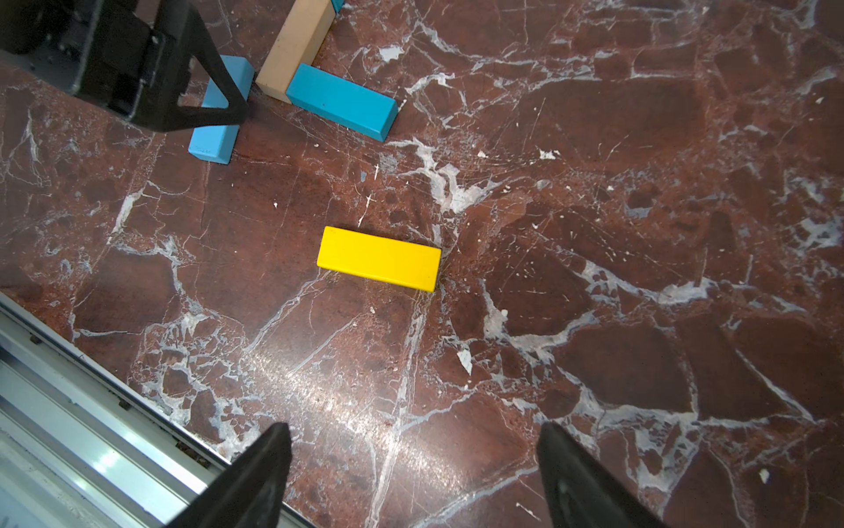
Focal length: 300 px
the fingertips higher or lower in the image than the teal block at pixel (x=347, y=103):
lower
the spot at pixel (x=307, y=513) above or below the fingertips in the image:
below
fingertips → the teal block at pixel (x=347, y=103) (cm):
23.2
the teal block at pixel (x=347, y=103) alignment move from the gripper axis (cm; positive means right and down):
-5.7, -8.9
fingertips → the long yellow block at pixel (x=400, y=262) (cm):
13.5
